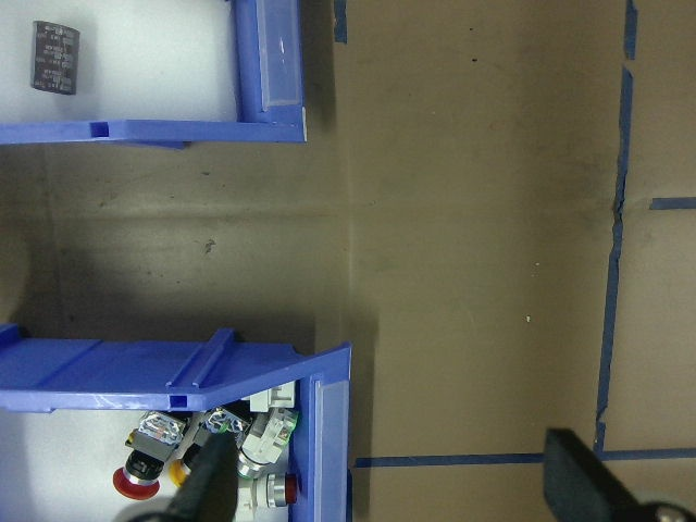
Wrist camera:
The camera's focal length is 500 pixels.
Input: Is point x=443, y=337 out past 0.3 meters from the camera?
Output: Yes
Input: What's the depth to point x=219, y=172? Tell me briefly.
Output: 0.422 meters from the camera.
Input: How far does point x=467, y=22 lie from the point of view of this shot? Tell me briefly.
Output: That's 0.405 meters.
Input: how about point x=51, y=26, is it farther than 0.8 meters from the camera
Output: No
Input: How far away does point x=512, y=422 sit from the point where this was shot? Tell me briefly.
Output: I'd estimate 0.470 meters.
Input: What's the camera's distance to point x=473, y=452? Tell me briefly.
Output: Estimated at 0.474 meters.
